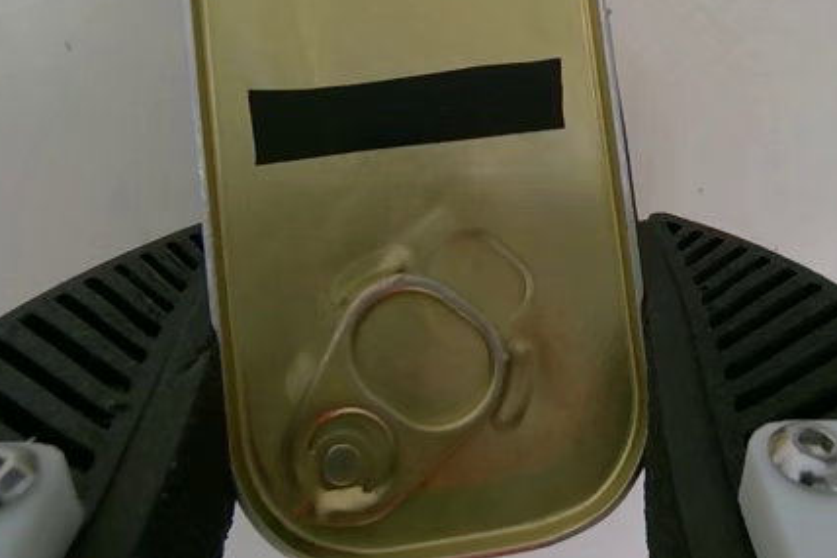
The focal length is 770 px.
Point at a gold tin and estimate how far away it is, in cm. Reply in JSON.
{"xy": [427, 286], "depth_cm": 10.1}
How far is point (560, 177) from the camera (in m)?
0.105
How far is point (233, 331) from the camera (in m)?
0.097
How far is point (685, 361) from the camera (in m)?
0.091
